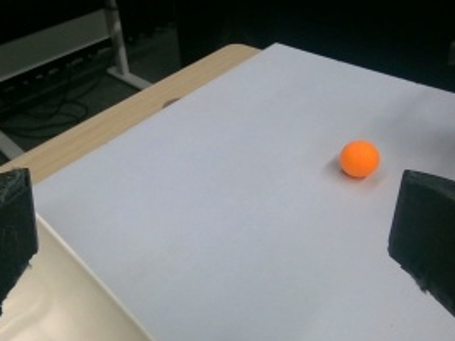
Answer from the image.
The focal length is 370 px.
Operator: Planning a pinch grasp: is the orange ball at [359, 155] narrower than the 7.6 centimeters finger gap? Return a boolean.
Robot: true
